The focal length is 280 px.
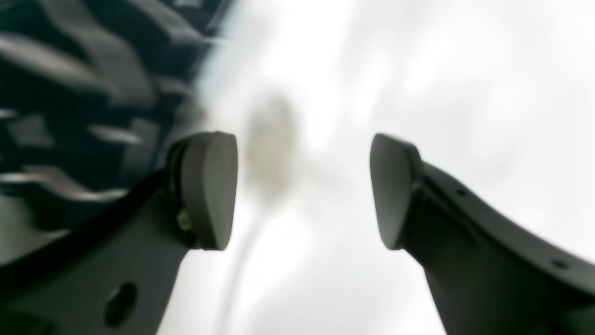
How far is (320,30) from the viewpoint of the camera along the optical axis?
0.19 m

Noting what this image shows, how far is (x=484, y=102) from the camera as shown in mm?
199

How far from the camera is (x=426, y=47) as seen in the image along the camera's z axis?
0.20 meters

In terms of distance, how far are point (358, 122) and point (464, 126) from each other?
0.258 feet

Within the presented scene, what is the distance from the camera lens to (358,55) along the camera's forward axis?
0.641ft

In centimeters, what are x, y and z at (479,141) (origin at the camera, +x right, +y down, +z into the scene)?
(13.4, -1.9, 20.1)

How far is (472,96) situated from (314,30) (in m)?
0.12

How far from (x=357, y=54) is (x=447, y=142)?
92mm

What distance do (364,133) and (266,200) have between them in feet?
0.28

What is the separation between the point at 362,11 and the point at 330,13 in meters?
0.02

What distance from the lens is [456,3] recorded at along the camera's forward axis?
194 millimetres

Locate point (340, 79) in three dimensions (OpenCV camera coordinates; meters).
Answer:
(0.030, -0.062, 0.195)

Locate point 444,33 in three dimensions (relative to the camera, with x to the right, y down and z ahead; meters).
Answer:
(0.106, -0.096, 0.196)

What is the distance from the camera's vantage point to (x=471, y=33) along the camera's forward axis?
0.20m

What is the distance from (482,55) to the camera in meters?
0.20

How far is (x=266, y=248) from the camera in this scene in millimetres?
201

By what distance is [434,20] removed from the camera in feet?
0.64

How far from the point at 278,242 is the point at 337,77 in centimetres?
12.6
